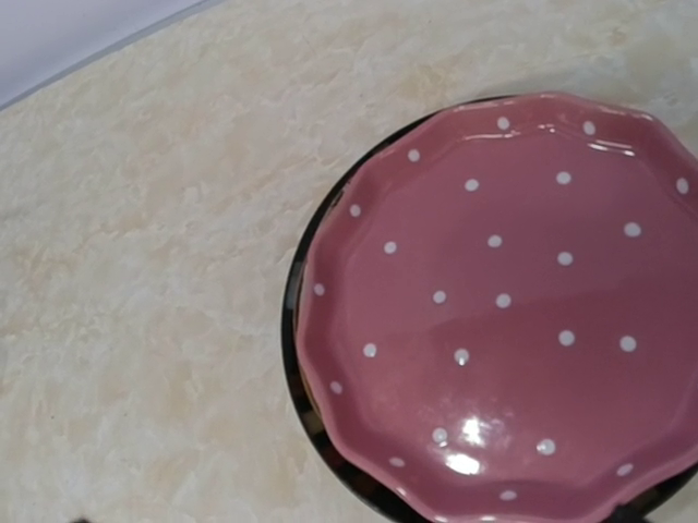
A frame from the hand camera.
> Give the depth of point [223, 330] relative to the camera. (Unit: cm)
34.5 cm
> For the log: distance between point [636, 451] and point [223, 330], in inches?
9.6 in
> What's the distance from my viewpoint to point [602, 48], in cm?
31.5 cm
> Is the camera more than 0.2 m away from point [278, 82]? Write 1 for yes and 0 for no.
1
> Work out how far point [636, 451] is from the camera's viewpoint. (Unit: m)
0.186 m
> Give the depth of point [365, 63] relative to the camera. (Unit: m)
0.380 m
